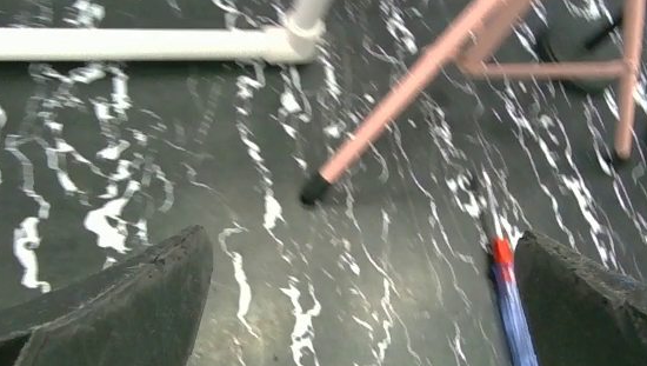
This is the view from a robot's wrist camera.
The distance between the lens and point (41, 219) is 39.3 cm.
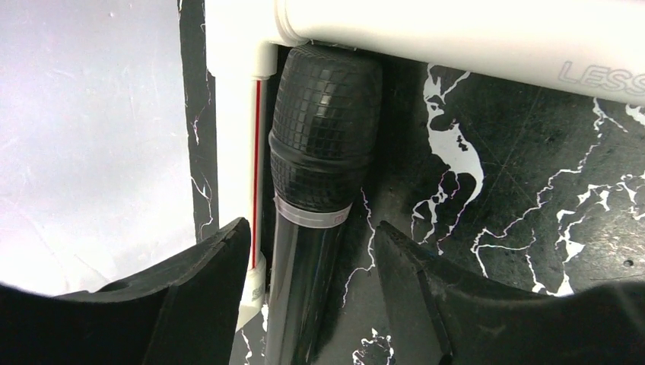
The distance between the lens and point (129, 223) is 25.7 cm.
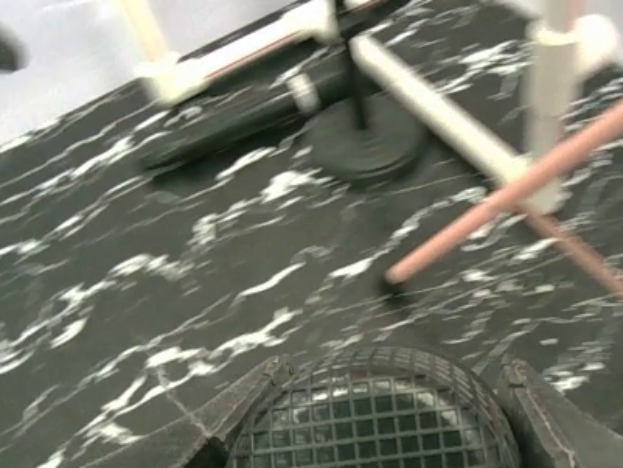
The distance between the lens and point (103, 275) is 60.9 cm.
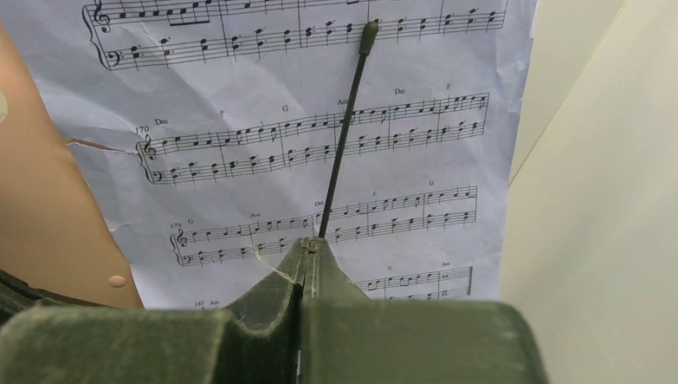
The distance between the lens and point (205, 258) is 20.7 cm.
